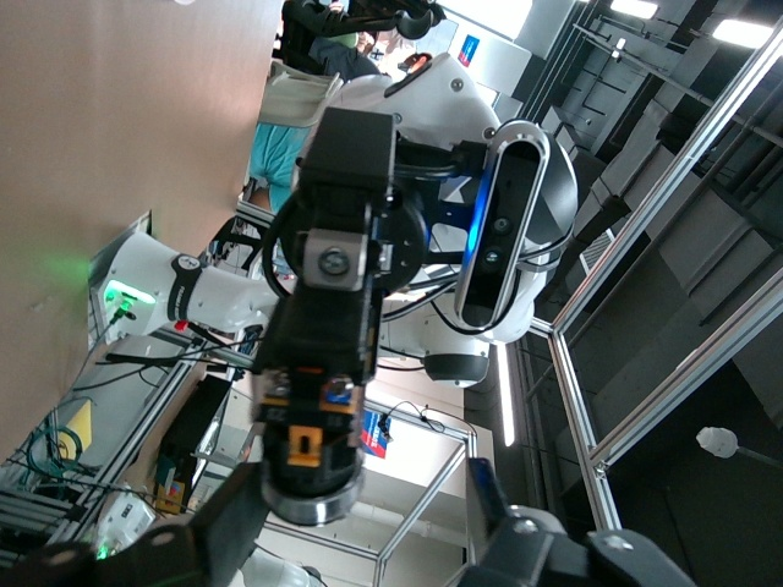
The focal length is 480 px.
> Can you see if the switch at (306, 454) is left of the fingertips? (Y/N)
Y
